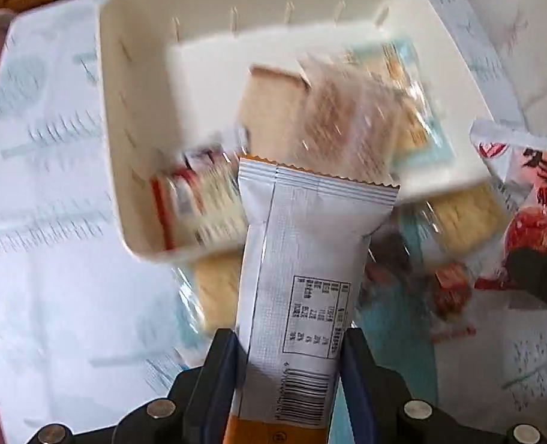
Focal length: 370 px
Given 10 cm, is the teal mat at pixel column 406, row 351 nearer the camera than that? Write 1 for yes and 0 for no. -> 0
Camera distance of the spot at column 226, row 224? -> ~29.4 cm
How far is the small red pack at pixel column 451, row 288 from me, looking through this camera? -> ~32.5 cm
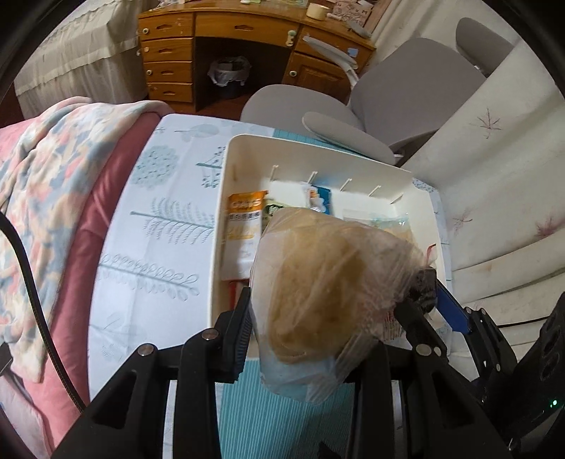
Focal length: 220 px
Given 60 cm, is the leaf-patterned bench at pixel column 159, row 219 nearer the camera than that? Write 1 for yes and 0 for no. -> 1
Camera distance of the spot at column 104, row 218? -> ~39.5 cm
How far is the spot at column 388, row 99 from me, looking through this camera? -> ~49.7 cm
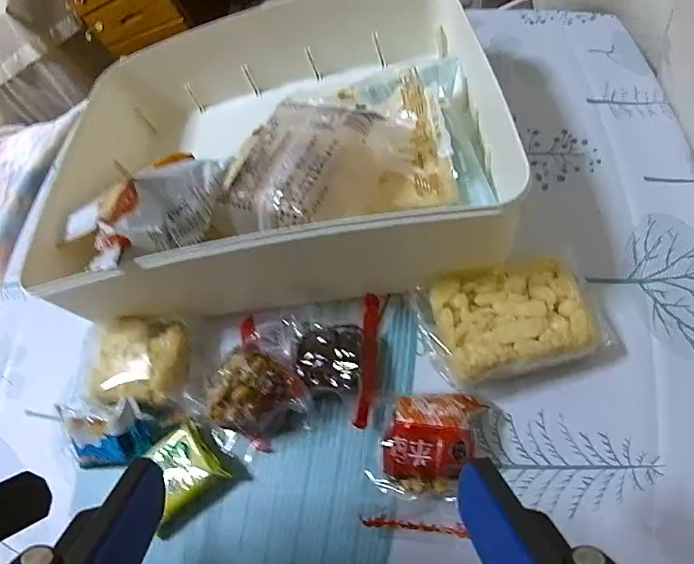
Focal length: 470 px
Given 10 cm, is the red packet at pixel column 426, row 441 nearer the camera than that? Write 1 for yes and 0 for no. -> 0
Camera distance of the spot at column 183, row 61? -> ~35.7 cm
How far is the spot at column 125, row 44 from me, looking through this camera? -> ~122.9 cm
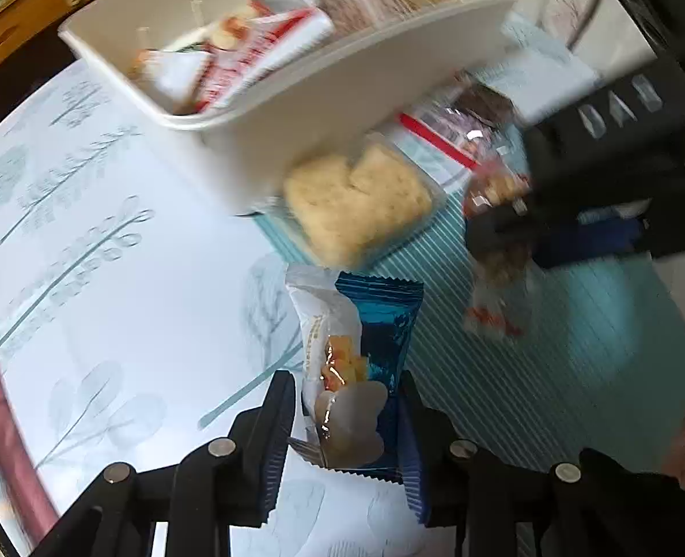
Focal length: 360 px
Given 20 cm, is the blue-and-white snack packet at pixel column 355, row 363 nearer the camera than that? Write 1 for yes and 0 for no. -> 1
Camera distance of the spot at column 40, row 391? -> ~13.9 cm
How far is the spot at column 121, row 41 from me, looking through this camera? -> ~19.3 cm
